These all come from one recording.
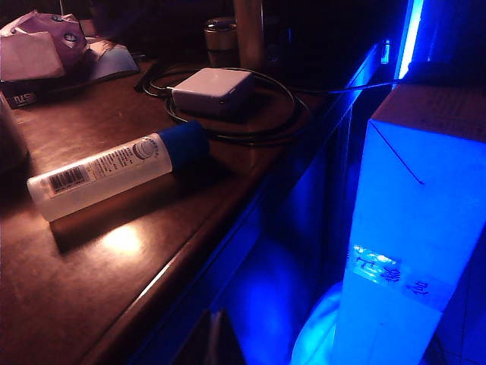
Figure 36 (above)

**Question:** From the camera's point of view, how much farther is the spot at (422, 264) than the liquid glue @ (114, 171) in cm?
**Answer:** The spot at (422, 264) is farther by 8.0 cm.

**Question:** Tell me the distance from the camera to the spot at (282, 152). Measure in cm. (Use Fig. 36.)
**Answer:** I'd say 34.9 cm.

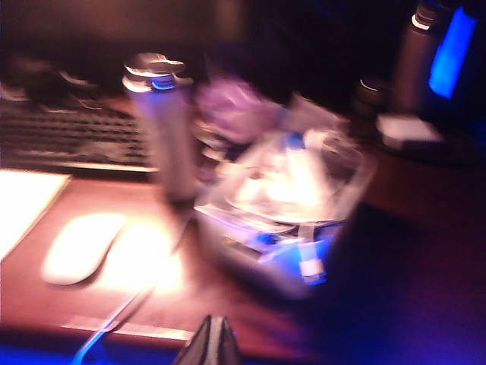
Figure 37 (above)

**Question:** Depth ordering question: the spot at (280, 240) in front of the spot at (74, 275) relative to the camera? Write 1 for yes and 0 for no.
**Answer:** 1

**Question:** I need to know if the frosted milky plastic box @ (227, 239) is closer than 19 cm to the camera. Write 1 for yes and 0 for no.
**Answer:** 0

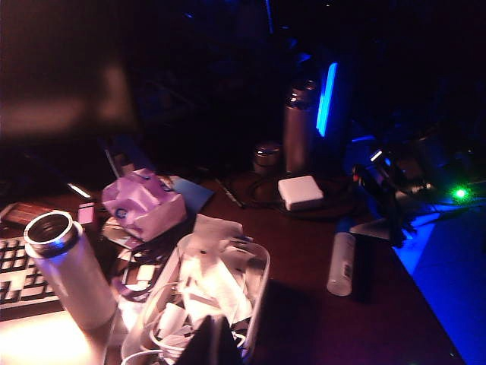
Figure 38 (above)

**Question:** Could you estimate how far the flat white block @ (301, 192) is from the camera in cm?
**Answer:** It's roughly 73.4 cm from the lens.

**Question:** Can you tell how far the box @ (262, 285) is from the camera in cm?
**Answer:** It's roughly 50.5 cm from the lens.

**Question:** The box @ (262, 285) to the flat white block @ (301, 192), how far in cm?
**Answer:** I get 27.8 cm.

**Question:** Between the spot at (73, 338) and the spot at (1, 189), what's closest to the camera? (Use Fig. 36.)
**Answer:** That would be the spot at (73, 338).

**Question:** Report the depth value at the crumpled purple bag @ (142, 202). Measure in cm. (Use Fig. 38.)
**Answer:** Roughly 63.3 cm.

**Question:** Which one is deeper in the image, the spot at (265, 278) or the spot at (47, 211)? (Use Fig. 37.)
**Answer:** I think the spot at (47, 211).

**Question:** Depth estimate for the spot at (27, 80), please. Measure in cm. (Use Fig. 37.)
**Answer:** Around 70.7 cm.

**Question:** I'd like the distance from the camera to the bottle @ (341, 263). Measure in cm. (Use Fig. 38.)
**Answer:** Approximately 58.3 cm.

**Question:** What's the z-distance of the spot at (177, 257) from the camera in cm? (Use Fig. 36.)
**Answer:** Depth: 24.6 cm.

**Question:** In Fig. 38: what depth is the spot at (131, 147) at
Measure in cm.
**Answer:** It's about 81.7 cm away.

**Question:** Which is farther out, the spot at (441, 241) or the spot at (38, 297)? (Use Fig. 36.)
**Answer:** It would be the spot at (441, 241).

